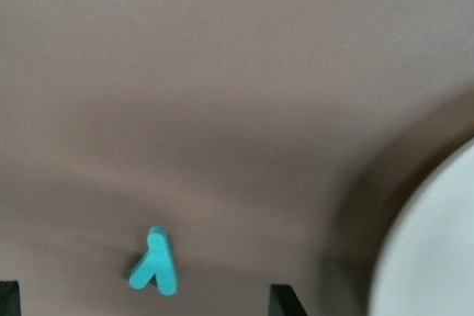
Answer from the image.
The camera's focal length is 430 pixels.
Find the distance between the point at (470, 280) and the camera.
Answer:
20.5 centimetres
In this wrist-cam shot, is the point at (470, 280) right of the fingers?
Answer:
yes
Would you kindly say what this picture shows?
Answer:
It shows a small turquoise forked piece on a plain brownish-grey surface, with a pale rounded object partly in view and two dark gripper tips at the edge.
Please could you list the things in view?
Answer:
Turquoise forked piece, pale rounded object, dark gripper tips, brownish-grey surface.
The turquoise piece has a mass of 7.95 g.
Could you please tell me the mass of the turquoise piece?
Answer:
The turquoise piece has a mass of 7.95 g.
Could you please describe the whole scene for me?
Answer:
A small turquoise piece shaped like an upside-down Y lies on a plain brownish-grey surface. Part of a pale, rounded object shows at the right edge, casting a shadow beside it. Two dark gripper tips poke in at the bottom of the view.
